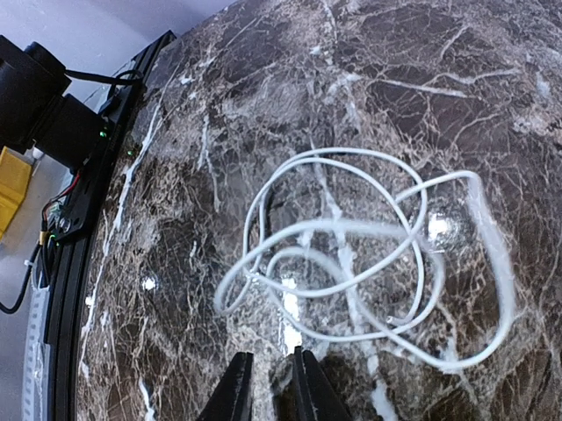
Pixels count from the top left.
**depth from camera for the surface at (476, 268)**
8.2 centimeters.

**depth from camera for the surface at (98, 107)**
36.0 centimeters.

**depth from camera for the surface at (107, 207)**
21.9 centimeters.

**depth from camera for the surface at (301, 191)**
13.0 centimeters.

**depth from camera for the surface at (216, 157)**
17.1 centimeters.

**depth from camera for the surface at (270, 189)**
14.0 centimeters.

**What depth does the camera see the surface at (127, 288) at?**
16.3 centimeters.

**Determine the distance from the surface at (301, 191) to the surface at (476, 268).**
7.7 centimeters.

